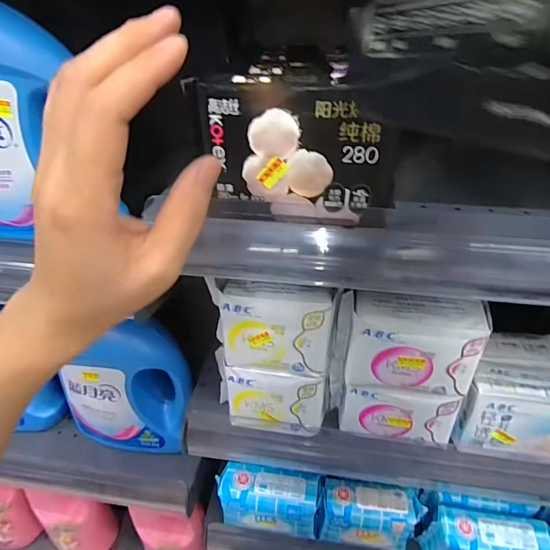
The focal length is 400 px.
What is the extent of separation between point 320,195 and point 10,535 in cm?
90.0

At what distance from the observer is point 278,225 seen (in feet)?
1.162

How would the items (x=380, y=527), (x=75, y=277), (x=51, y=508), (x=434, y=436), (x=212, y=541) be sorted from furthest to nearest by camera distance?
(x=51, y=508)
(x=212, y=541)
(x=380, y=527)
(x=434, y=436)
(x=75, y=277)

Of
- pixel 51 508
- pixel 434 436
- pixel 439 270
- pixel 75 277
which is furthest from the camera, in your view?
pixel 51 508

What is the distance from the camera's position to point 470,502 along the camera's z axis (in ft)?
1.637

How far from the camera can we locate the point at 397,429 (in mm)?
387

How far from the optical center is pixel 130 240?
0.176 metres

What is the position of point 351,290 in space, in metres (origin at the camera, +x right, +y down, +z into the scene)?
(0.067, 0.013, 0.351)

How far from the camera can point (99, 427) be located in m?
0.524

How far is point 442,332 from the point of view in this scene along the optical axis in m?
0.310

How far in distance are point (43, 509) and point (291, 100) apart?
0.792m

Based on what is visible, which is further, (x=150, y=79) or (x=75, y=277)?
(x=75, y=277)

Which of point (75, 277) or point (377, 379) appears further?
point (377, 379)

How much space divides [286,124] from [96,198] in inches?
5.17

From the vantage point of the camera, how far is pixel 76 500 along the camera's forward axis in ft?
2.305

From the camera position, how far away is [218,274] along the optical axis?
35.4cm

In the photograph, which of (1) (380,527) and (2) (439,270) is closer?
(2) (439,270)

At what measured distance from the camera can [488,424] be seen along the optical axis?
1.201ft

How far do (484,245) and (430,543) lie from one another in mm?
417

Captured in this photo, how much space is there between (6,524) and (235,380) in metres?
0.676

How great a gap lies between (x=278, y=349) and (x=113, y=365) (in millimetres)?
217

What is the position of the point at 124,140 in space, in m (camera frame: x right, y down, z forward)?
(-0.058, -0.052, 0.154)

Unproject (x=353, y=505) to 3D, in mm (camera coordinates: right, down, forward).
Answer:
(97, 283, 489)
